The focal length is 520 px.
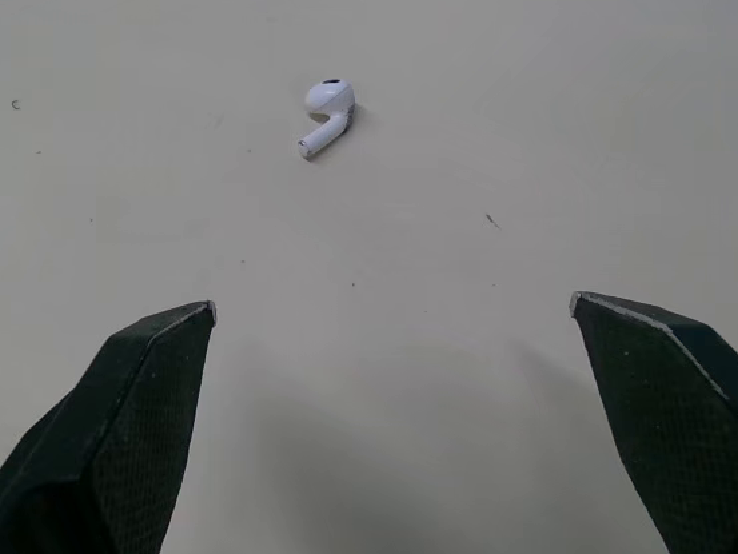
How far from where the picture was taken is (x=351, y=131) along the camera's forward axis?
189mm

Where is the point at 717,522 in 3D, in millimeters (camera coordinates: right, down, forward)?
(43, 30, 65)

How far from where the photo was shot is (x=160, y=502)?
0.240ft

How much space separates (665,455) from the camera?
0.246 ft

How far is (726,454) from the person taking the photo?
6.4 centimetres

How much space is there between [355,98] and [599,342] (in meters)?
0.137

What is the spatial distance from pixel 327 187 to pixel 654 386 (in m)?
0.124

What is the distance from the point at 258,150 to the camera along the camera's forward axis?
182mm

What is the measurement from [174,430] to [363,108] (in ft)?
0.482

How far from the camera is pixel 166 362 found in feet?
0.252

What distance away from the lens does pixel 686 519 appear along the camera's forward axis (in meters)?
0.071

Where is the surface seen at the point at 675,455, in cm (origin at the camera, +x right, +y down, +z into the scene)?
(4.2, 2.5, 7.3)

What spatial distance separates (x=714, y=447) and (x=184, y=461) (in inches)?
3.01

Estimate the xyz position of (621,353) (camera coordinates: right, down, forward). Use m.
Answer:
(0.041, 0.013, 0.087)

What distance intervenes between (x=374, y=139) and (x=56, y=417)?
0.149m

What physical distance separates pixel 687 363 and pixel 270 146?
14.9 centimetres

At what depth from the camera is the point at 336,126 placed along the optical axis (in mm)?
178

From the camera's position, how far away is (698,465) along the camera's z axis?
0.224 feet
